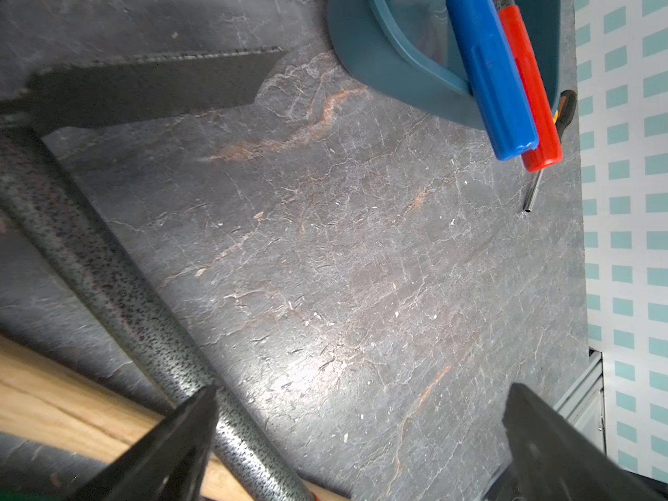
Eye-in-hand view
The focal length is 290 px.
- point-to-point distance the speckled shaft at pixel (123, 296)–point (507, 246): 39.1 cm.
- the speckled shaft at pixel (123, 296) depth (from camera): 12.8 cm.
- point (74, 206) camera depth: 12.1 cm.
- point (507, 246) depth estimate: 35.8 cm.
